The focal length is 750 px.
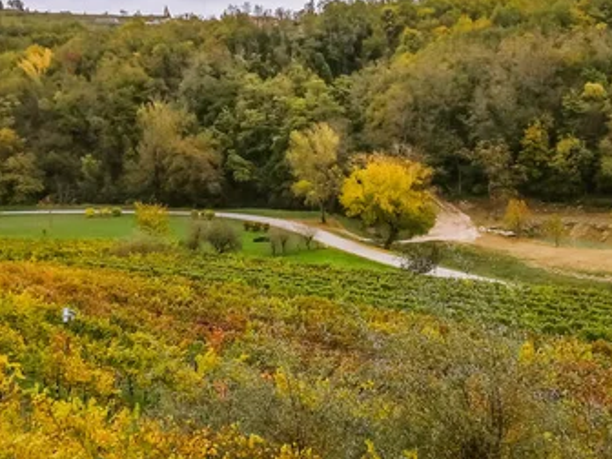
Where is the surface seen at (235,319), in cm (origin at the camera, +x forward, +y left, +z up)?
(2539, 231, -299)

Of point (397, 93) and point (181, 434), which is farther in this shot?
point (397, 93)

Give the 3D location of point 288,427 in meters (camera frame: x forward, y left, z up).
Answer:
(12.38, 0.27, -3.20)

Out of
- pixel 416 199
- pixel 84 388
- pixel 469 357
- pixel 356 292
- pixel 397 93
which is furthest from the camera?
pixel 397 93

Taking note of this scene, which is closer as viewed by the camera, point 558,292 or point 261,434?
point 261,434

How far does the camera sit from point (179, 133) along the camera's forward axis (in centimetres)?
7868

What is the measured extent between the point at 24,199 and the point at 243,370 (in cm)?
7111

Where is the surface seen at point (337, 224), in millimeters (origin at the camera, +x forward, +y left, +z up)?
(61266, -2627, 388)

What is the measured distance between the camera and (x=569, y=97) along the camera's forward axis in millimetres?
65166

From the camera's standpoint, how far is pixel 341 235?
56658 mm

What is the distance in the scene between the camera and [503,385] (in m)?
11.1

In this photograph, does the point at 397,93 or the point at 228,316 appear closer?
the point at 228,316

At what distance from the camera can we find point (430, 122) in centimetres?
7038

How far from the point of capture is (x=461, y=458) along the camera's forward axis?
11.6m

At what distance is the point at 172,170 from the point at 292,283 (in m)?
40.8

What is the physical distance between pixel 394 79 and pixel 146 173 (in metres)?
27.0

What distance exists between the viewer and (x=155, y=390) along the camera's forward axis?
17.4 m

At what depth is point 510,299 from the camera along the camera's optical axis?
100 feet

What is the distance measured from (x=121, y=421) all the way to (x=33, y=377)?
8.41 metres

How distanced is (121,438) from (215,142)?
67500 mm

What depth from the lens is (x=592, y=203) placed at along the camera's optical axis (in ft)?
202

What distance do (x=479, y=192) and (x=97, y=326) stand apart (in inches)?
1990

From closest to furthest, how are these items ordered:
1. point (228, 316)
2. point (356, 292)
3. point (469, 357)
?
point (469, 357) → point (228, 316) → point (356, 292)
